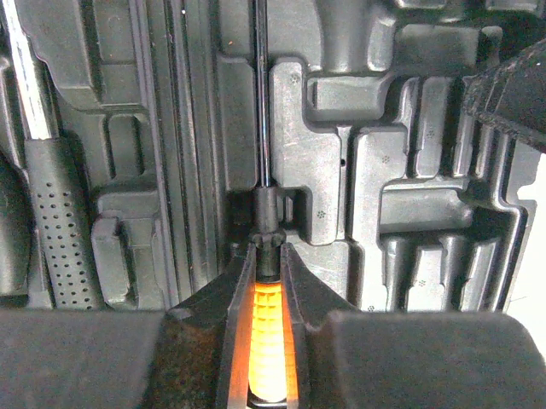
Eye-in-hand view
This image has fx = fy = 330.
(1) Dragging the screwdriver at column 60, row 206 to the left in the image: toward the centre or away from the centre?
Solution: away from the centre
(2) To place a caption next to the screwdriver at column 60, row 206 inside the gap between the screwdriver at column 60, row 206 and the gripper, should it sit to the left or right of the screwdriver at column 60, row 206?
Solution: right
